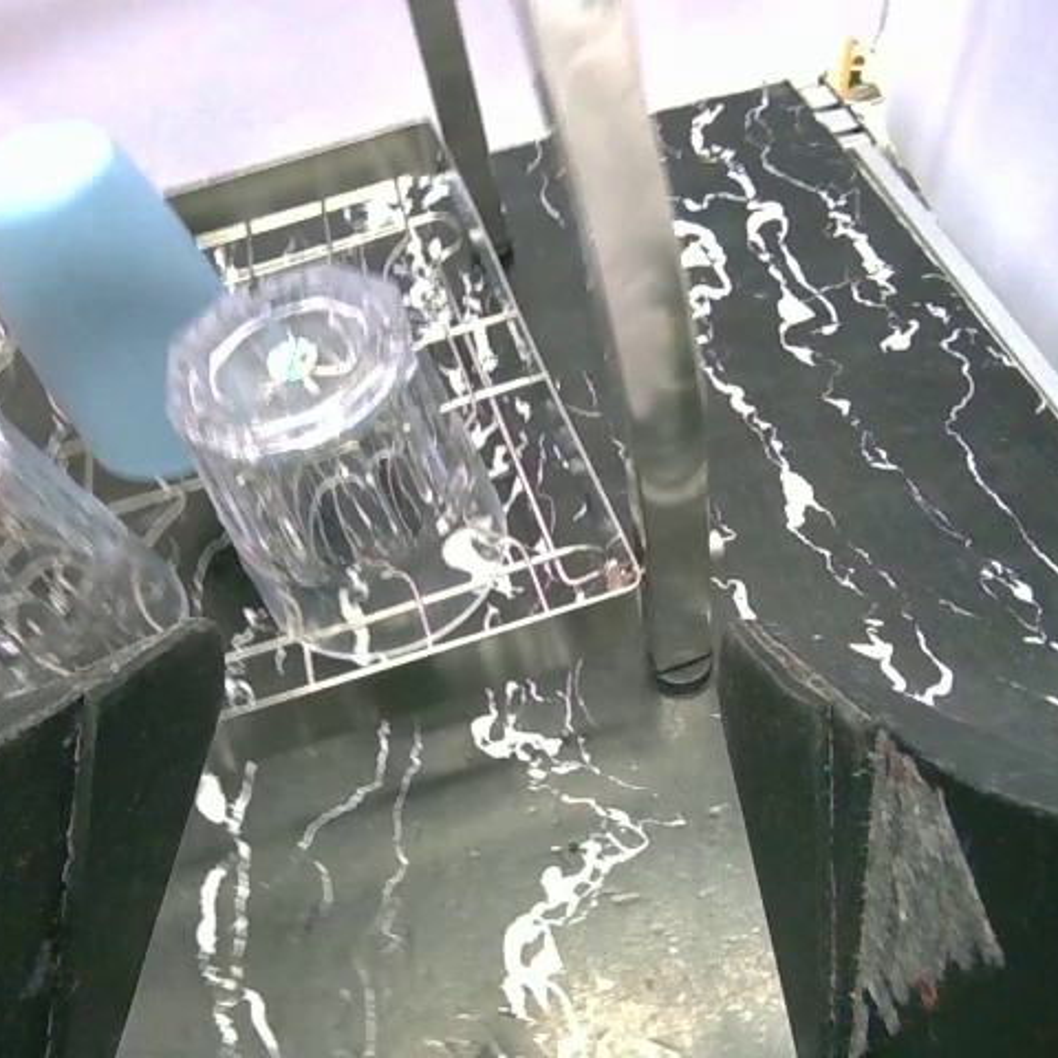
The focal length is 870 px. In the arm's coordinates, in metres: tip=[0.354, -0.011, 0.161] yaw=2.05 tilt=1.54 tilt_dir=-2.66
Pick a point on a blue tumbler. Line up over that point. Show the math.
Blue tumbler: pixel (91, 270)
Spot straight below the gripper: (566, 885)
Offset right in the image ~ -0.126 m
Offset up in the image ~ 0.154 m
Image right, in the arm's axes = (cos(yaw), sin(yaw)) = (cos(2.05), sin(2.05)) = (-0.461, 0.887)
Image up, in the arm's axes = (-sin(yaw), cos(yaw)) = (-0.887, -0.461)
Move = offset right * image right + offset up * image up = -0.126 * (-0.461, 0.887) + 0.154 * (-0.887, -0.461) = (-0.079, -0.183) m
Goal = tip + move = (0.354, -0.011) + (-0.079, -0.183) = (0.275, -0.194) m
Distance to move = sqrt((-0.079)**2 + (-0.183)**2) = 0.199 m
Lined up already (within 0.02 m)? 0.199 >= 0.02, so no
